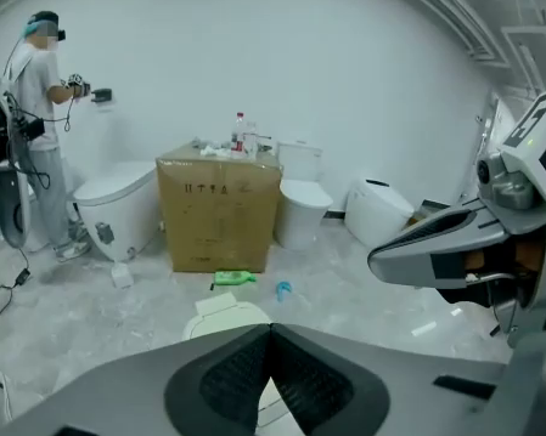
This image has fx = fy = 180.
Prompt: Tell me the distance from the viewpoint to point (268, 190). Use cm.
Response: about 84.6 cm

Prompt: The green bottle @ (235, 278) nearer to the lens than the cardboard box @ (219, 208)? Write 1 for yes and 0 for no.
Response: 0

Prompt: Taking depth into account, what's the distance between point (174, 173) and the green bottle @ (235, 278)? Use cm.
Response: about 64.4 cm

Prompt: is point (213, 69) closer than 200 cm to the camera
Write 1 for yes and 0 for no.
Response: 1

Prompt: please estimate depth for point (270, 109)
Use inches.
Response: about 56.3 in

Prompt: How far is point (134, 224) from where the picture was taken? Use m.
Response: about 0.995 m

